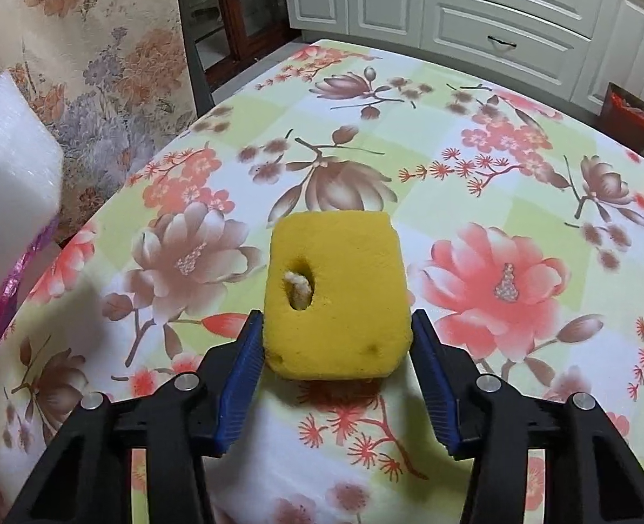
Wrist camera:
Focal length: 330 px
Find the yellow sponge. Give the pixel, then the depth in centimeters. It may not be in the frame, in which case answer 'None'.
Answer:
<336, 297>, 11.9 centimetres
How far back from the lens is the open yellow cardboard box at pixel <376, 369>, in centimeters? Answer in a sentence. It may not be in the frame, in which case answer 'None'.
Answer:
None
Report the point-to-point distance between the floral tablecloth at pixel <498, 216> and point <542, 349>. Report lengths in centimeters. Tell me briefly. It may not be in the frame, in which case answer 'None'.
Answer:
7.7 centimetres or so.
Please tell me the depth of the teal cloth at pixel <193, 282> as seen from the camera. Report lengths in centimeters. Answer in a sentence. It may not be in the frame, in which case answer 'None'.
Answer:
None
